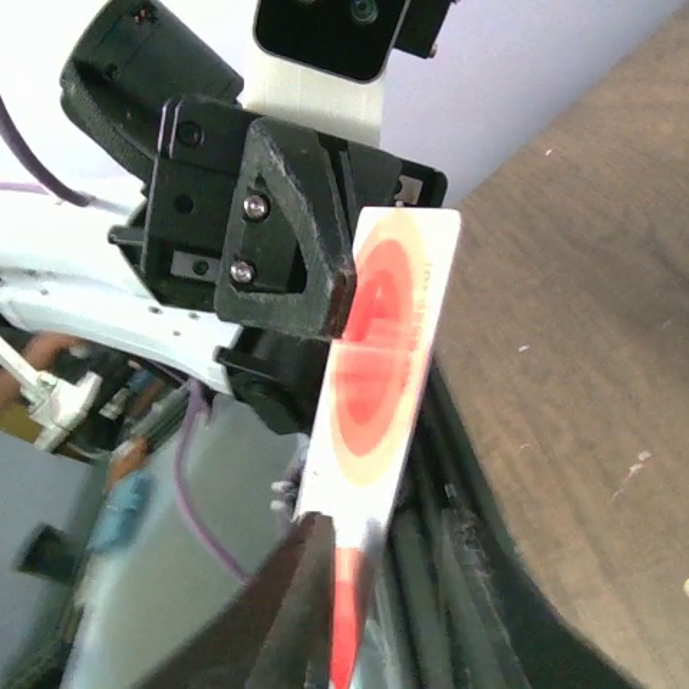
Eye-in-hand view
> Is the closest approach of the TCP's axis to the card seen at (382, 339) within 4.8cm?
Yes.
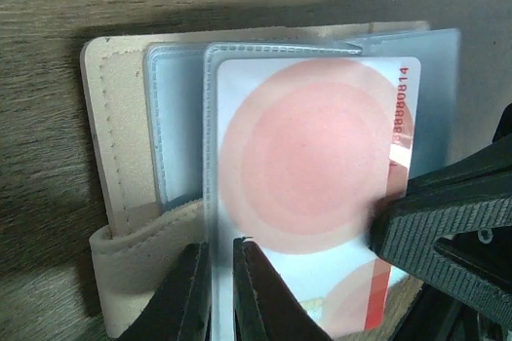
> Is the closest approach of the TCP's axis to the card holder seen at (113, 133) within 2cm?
No.
